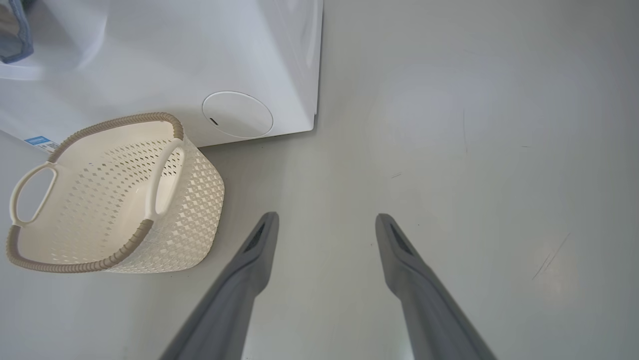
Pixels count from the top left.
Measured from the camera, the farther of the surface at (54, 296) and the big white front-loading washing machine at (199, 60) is the surface at (54, 296).
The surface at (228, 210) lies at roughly 16 in from the camera.
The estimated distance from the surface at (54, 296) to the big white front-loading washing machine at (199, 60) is 22 in.
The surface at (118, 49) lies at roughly 11 in from the camera.
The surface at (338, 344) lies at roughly 11 in from the camera.
